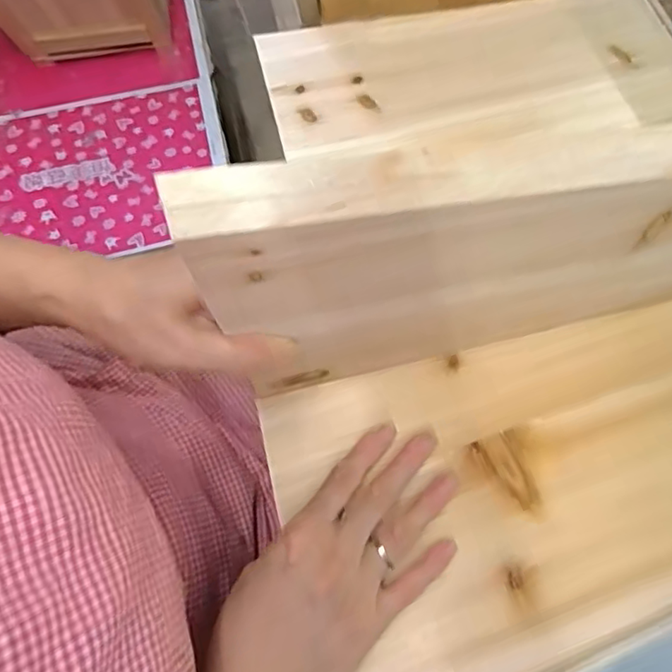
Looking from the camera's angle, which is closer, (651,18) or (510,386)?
(510,386)

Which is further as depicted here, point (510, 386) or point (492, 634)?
point (510, 386)

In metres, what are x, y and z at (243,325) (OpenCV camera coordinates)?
(-0.045, -0.009, 0.311)

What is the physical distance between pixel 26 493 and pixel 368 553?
7.82 inches

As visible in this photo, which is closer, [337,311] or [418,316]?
[337,311]

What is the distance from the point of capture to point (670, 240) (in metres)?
0.315

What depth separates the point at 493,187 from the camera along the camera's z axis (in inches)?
9.14

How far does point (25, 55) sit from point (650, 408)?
1002 millimetres

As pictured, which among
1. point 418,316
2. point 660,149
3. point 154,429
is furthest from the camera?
point 154,429

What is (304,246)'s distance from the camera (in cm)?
24.4

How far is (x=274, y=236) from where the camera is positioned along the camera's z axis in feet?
0.761

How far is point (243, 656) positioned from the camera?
13.67 inches

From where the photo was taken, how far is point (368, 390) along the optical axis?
1.394ft

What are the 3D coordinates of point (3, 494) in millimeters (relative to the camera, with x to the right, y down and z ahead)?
(-116, 54, 237)

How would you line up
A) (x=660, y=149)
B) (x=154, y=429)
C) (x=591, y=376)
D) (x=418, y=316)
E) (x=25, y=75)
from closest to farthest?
(x=660, y=149) < (x=418, y=316) < (x=591, y=376) < (x=154, y=429) < (x=25, y=75)

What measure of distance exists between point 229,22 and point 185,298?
1461 millimetres

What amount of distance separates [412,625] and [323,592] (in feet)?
0.217

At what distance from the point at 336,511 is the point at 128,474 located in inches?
5.06

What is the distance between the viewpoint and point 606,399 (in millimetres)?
404

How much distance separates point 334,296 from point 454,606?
219 mm

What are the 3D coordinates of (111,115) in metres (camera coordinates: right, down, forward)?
(-0.328, -0.338, 0.872)

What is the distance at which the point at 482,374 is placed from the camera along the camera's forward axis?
41.9 cm

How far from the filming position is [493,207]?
0.789 ft
